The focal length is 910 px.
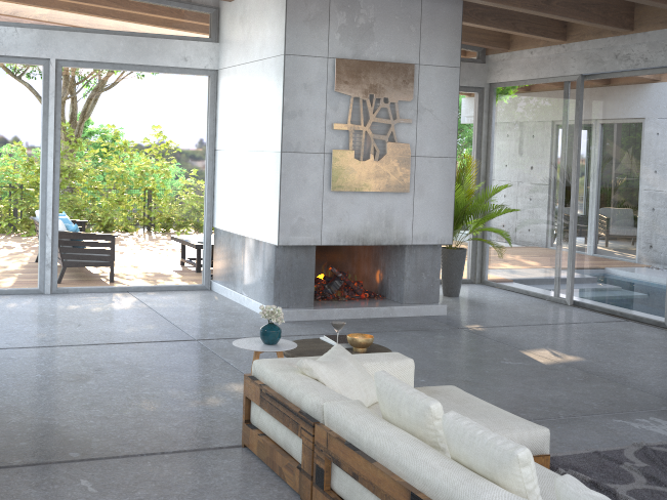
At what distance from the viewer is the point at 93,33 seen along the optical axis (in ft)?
33.2

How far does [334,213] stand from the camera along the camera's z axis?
9.36 m

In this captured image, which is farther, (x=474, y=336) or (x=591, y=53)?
(x=591, y=53)

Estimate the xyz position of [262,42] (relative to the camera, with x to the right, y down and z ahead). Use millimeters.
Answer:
(-743, -2188, 9456)

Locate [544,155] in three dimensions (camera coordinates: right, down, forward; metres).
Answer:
(2.61, -1.18, 11.48)

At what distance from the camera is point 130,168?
10534 mm

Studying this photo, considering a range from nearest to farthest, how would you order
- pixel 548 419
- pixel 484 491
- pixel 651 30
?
pixel 484 491
pixel 548 419
pixel 651 30

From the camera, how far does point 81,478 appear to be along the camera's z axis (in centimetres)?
464

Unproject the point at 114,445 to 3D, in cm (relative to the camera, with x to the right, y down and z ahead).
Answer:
(-125, 112, 518)

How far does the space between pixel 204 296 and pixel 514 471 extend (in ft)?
24.5

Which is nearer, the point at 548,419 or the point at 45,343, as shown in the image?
the point at 548,419

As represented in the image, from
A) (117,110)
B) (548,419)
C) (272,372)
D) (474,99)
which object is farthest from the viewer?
(474,99)

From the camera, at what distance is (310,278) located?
9470 millimetres

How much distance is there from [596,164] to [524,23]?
185cm

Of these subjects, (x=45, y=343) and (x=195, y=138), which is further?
(x=195, y=138)

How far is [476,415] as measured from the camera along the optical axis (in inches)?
200

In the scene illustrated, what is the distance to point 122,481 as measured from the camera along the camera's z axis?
183 inches

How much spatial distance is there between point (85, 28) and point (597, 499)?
28.3 feet

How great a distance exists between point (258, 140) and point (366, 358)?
4636 mm

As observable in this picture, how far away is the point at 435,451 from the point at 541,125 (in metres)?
8.42

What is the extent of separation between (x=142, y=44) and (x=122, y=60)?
1.03 feet

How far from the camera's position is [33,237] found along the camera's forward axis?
399 inches

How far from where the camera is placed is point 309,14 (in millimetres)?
8999
